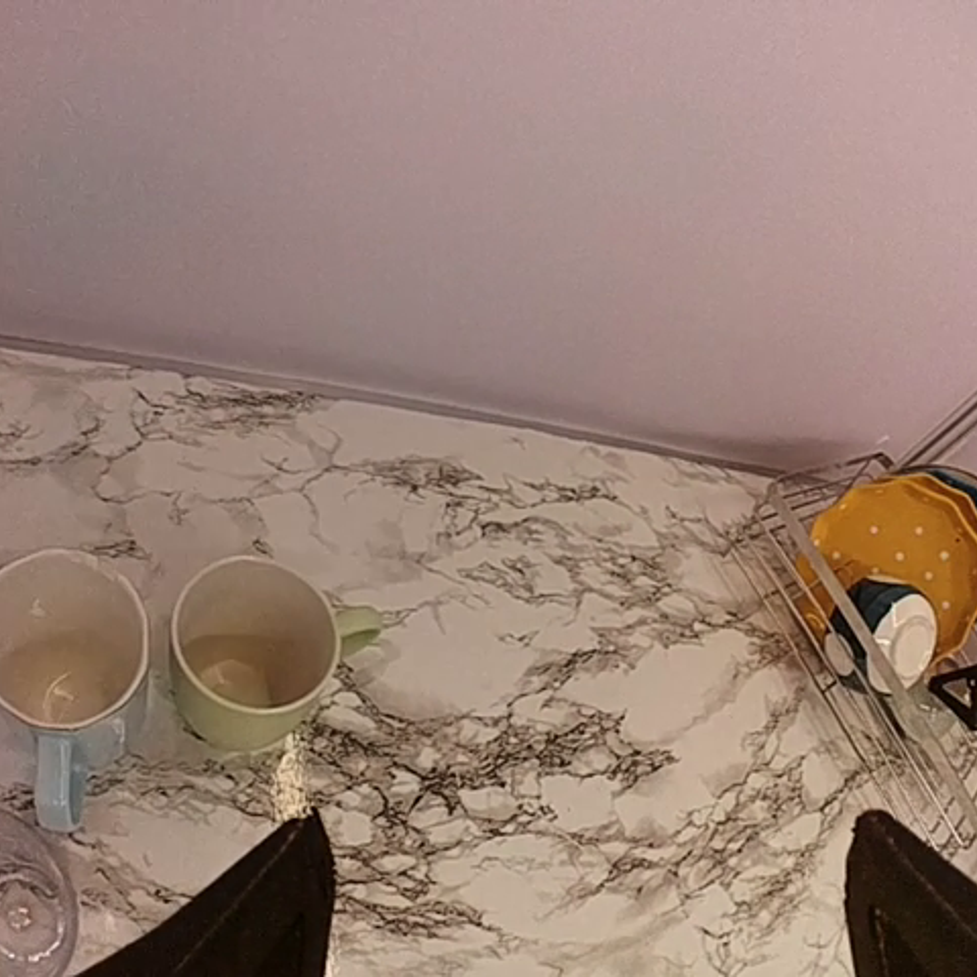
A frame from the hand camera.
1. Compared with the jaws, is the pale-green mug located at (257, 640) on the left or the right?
Left
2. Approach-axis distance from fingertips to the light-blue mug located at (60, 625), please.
6.1 inches
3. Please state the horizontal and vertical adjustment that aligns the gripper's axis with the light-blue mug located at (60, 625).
10.1 inches to the left; 3.1 inches down
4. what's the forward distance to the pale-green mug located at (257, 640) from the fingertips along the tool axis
8.7 inches
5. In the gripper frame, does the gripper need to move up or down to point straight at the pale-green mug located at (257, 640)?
Down
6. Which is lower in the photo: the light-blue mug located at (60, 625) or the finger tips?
The finger tips
